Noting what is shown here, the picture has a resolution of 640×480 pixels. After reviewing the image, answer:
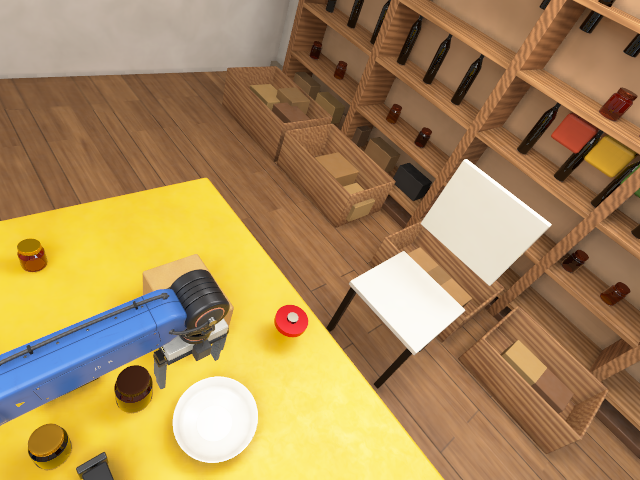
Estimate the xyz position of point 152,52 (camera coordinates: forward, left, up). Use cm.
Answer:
(344.1, 147.0, 164.5)

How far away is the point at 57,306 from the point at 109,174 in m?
1.65

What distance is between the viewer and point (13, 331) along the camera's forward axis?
42.70 inches

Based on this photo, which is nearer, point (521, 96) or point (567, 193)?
point (567, 193)

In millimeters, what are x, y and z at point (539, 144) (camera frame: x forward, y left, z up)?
(2510, -1405, 611)

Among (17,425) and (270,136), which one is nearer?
(17,425)

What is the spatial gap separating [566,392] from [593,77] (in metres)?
1.79

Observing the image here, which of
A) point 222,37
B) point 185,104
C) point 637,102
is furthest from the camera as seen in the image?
point 222,37

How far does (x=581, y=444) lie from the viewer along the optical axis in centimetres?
225.7

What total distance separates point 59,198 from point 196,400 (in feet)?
6.09

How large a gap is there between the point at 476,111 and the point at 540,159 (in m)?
0.54

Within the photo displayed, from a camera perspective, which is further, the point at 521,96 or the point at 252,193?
the point at 252,193

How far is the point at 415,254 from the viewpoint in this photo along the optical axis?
106.61 inches

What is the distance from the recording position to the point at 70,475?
0.91 metres

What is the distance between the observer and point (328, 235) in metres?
2.81

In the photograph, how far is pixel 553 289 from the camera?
8.897ft

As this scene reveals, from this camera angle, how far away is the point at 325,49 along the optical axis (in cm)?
361.3

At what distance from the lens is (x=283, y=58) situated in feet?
13.91

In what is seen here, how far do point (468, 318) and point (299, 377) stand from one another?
1.43 m

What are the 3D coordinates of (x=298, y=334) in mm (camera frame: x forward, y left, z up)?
(1246, 68, -300)

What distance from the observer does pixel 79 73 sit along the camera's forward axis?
3.20 m

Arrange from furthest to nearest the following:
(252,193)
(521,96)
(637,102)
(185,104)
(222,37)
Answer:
1. (222,37)
2. (185,104)
3. (252,193)
4. (521,96)
5. (637,102)

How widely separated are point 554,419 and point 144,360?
80.24 inches
